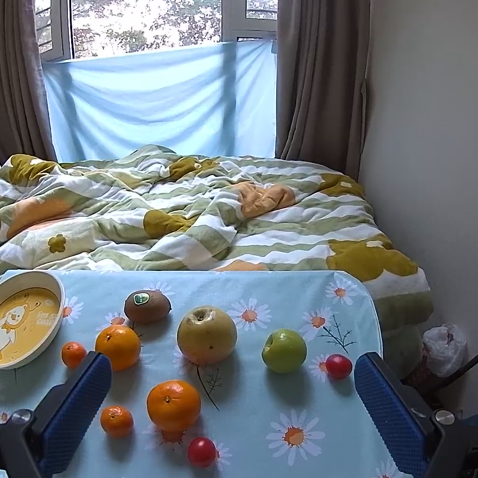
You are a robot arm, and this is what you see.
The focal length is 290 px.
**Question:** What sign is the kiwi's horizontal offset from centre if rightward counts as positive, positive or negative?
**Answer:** Negative.

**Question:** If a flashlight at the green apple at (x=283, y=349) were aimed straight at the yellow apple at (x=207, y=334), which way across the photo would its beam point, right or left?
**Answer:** Left.

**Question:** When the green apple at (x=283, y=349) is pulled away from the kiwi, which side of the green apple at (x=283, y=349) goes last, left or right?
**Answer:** Left.

